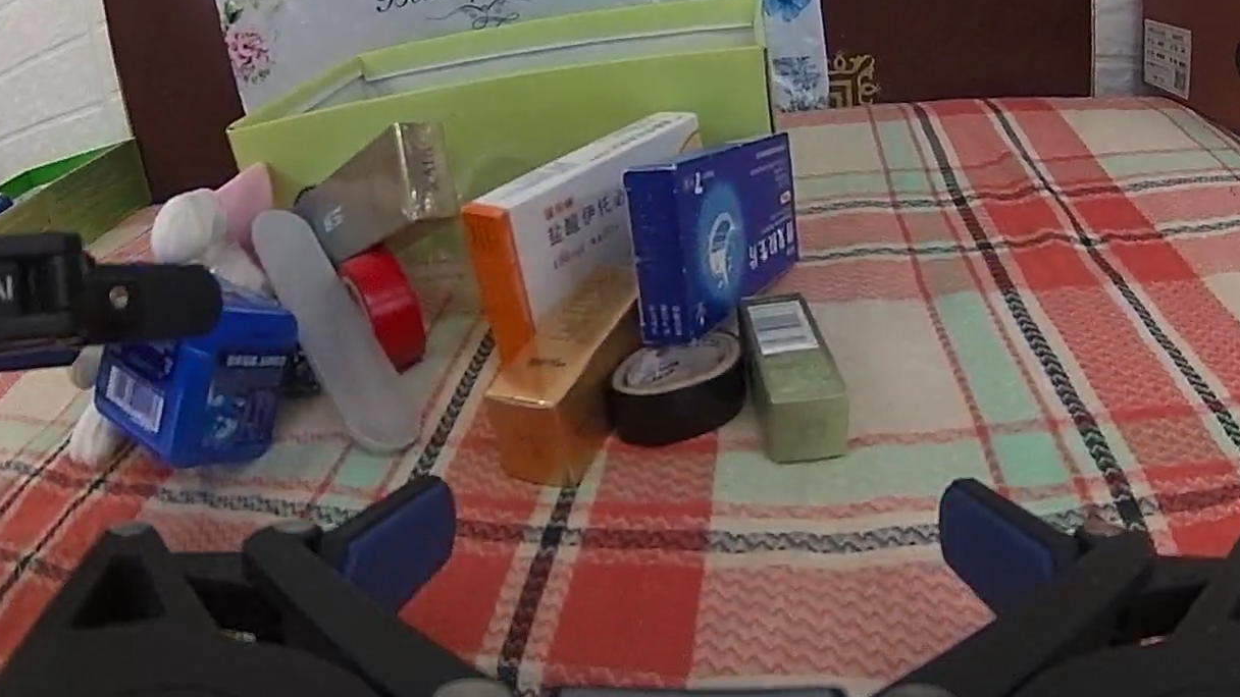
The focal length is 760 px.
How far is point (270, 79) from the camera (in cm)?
54.8
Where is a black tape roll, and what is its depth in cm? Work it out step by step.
Pixel: (672, 393)
Opposite edges: (667, 347), (689, 439)
Size in the image = sqrt((689 - 667)**2 + (439 - 347)**2) = 95 px
Actual size ~ 2.9 cm
Depth = focal length * actual size / size in the image = 760 * 2.9 / 95 = 23.2 cm
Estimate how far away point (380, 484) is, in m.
0.220
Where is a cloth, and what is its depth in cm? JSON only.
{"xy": [1080, 306], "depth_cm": 26.5}
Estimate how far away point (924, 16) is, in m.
0.497
